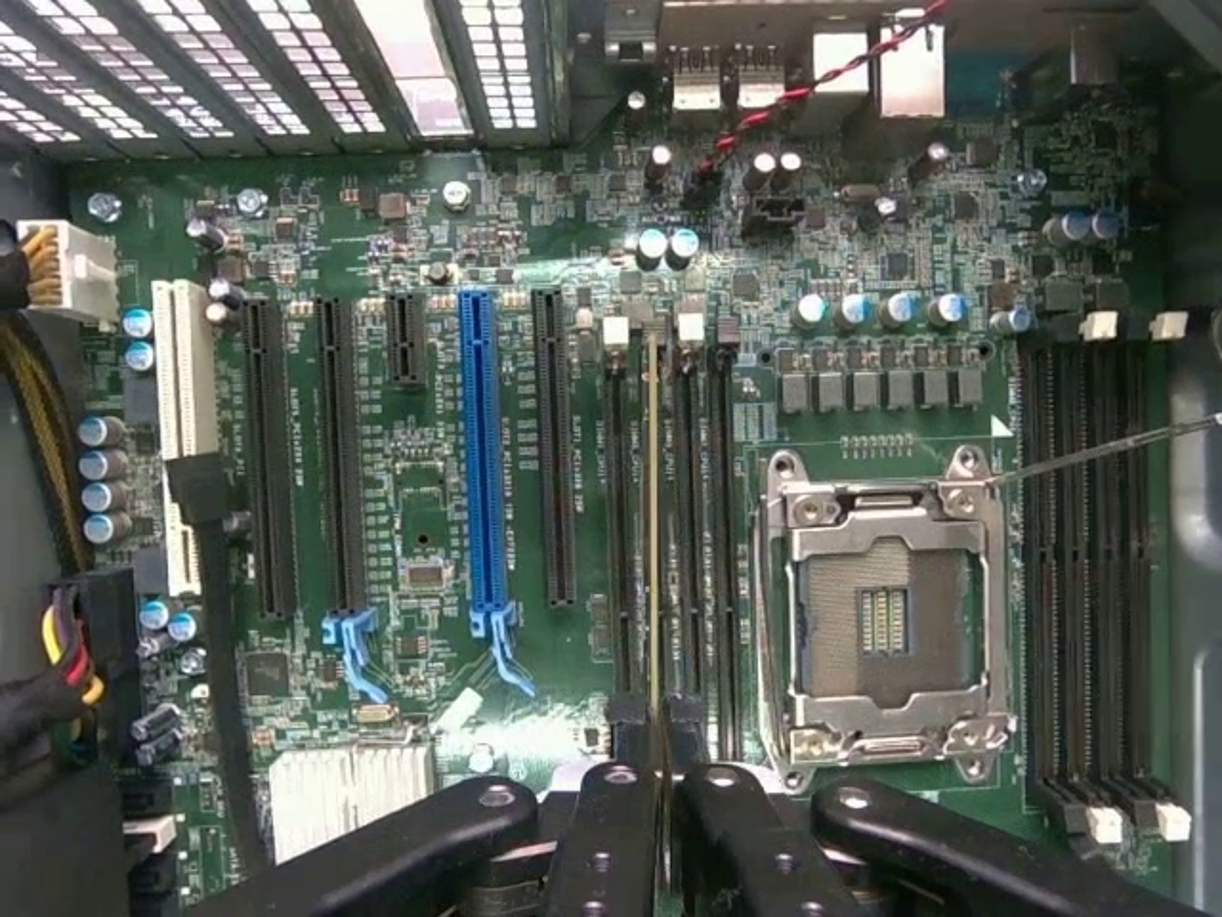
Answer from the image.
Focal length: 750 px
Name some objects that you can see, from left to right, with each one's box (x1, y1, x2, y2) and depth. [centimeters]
cylindrical capacitor: [76, 415, 126, 447]; 20.8 cm
cylindrical capacitor: [78, 449, 128, 481]; 20.8 cm
cylindrical capacitor: [80, 481, 130, 514]; 20.8 cm
cylindrical capacitor: [82, 512, 132, 546]; 20.8 cm
cylindrical capacitor: [124, 340, 155, 373]; 20.8 cm
cylindrical capacitor: [130, 703, 181, 743]; 21.4 cm
white PCI slot: [153, 281, 220, 596]; 20.3 cm
cylindrical capacitor: [185, 216, 227, 252]; 20.8 cm
black PCIe slot: [241, 298, 298, 619]; 21.1 cm
black PCIe slot: [315, 298, 367, 611]; 21.2 cm
blue PCIe slot: [458, 290, 535, 695]; 21.1 cm
black PCIe slot: [531, 288, 577, 608]; 21.4 cm
cylindrical capacitor: [636, 227, 668, 271]; 21.3 cm
cylindrical capacitor: [664, 227, 699, 271]; 21.2 cm
red wire: [697, 0, 949, 174]; 19.2 cm
cylindrical capacitor: [743, 151, 777, 195]; 20.8 cm
cylindrical capacitor: [832, 294, 873, 331]; 21.5 cm
cylindrical capacitor: [878, 290, 918, 331]; 21.5 cm
cylindrical capacitor: [907, 141, 951, 185]; 21.0 cm
cylindrical capacitor: [926, 292, 968, 329]; 21.6 cm

